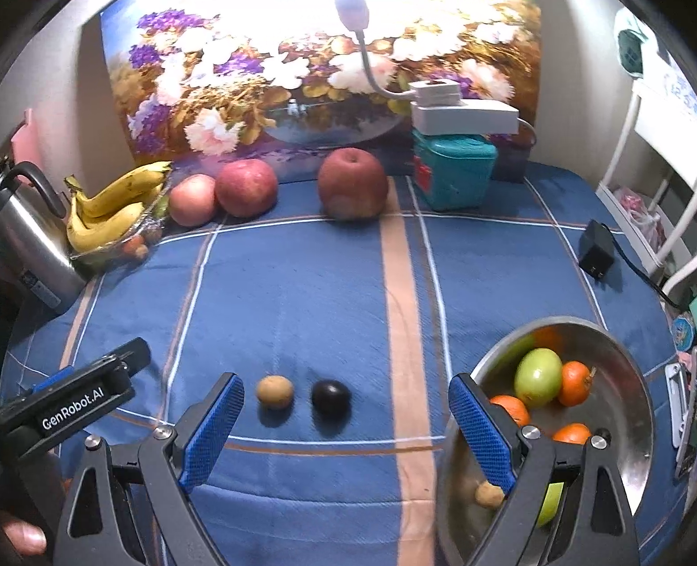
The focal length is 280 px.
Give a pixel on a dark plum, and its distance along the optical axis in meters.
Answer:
[331,395], 0.168 meters

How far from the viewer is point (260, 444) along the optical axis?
0.167 metres

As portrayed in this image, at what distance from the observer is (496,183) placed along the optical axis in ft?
1.088

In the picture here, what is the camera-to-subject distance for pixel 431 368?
192 mm

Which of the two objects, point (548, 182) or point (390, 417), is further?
point (548, 182)

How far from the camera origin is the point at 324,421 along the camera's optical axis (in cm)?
17.6

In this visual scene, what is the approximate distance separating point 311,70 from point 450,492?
0.407 m

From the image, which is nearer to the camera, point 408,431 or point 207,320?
point 408,431

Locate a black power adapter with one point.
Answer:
(596,254)

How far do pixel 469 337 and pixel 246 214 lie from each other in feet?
0.886

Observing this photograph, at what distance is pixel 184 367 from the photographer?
20.4 cm

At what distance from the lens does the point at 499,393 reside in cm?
16.8

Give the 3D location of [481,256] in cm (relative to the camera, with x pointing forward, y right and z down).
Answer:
(25.3, 13.5, -2.9)

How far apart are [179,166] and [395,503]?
460 mm

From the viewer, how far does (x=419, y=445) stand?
0.161m

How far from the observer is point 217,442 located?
79 millimetres

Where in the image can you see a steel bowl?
(630, 395)

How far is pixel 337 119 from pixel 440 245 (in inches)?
7.71

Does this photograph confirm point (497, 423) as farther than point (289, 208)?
No

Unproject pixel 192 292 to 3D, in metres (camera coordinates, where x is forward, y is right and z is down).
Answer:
(0.252, -0.162, 0.008)

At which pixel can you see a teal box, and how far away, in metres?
[451,173], 0.255 metres

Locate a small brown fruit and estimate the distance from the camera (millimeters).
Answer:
[274,391], 172 millimeters
